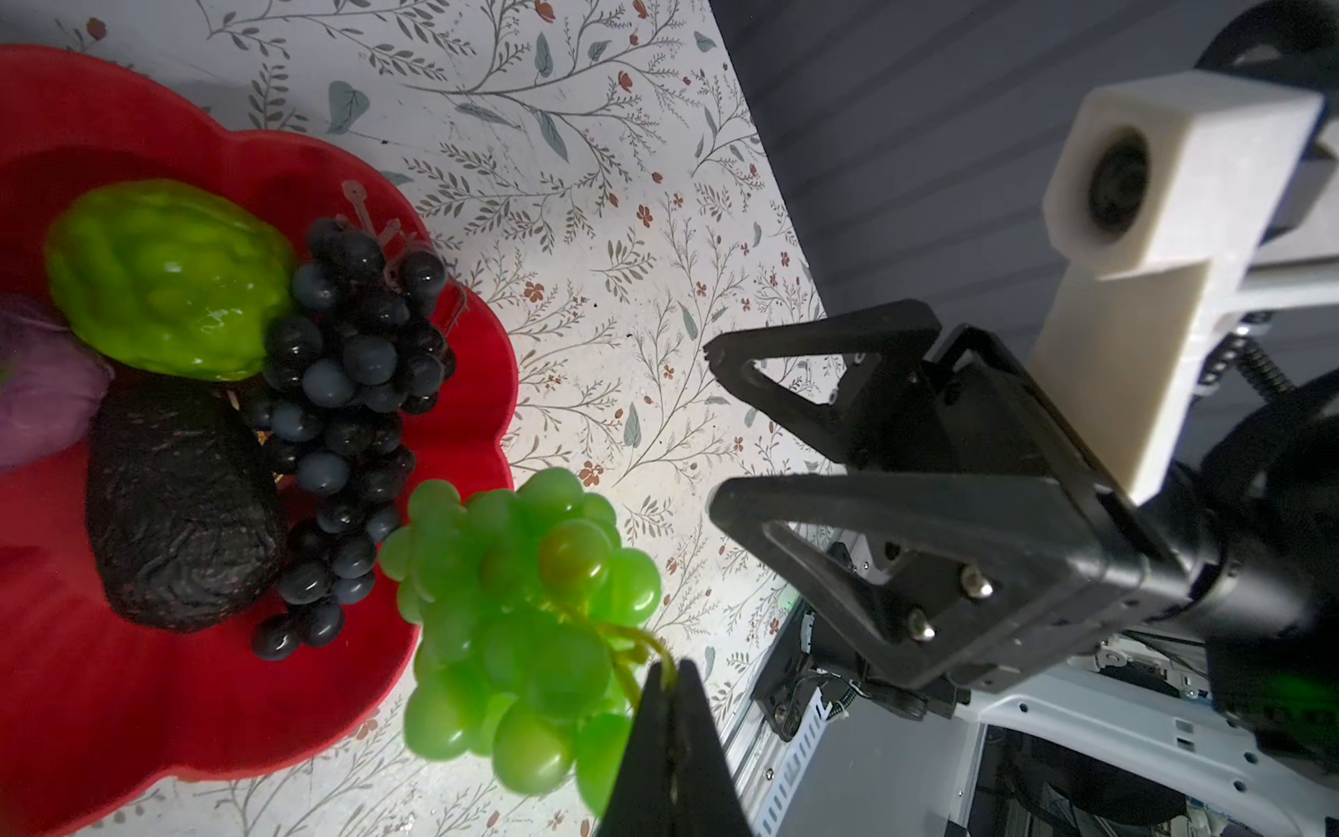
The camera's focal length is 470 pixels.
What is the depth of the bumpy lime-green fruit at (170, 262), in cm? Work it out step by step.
Real span ≈ 6.4 cm
Edges: (132, 366), (198, 189)
Span in the image = √((198 - 132)² + (366 - 189)²) = 189 px
Depth = focal length × real span / span in the image = 470 × 6.4 / 189 = 15.9 cm
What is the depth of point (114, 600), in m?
0.162
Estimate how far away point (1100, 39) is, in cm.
37.7
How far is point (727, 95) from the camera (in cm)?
48.1
